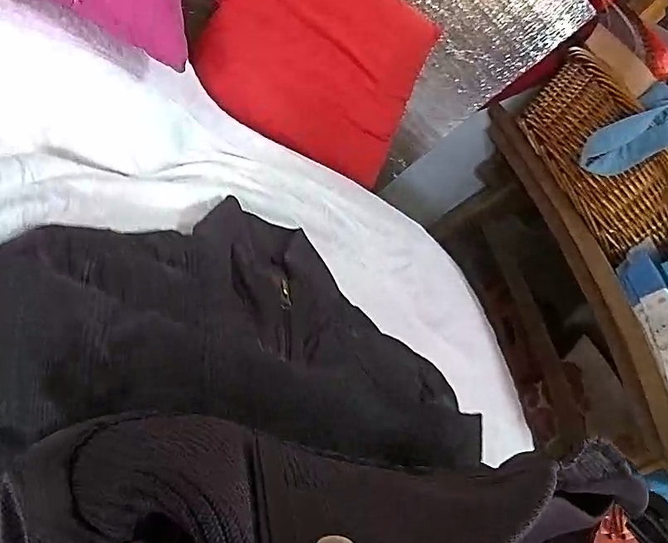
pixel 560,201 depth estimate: 88.7 centimeters.
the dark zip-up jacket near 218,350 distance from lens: 35.1 centimeters.
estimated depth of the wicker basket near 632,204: 76.5 centimeters.
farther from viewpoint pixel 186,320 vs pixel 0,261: Pixel 186,320.
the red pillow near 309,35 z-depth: 75.9 centimeters.
